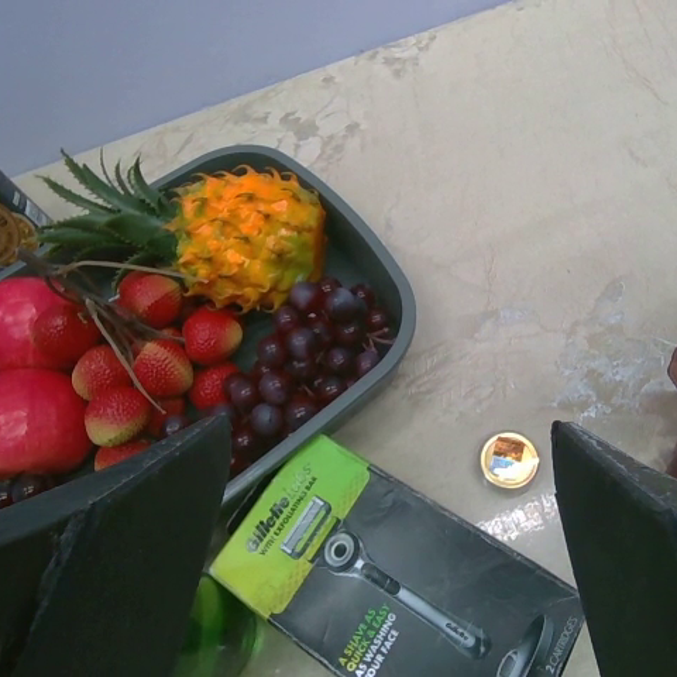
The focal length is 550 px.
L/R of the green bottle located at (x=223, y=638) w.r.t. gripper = left
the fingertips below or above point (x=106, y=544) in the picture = above
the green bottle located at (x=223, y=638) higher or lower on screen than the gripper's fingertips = lower
